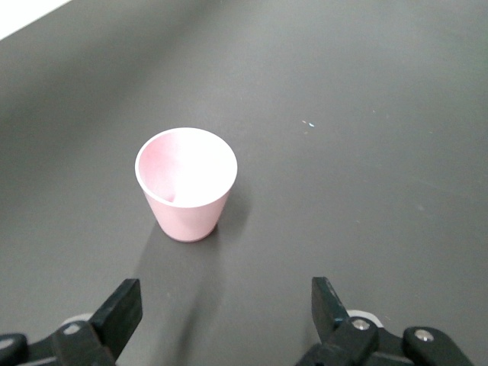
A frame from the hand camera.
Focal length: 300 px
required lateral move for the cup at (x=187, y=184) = left
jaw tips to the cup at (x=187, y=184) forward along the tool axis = 12.7 centimeters
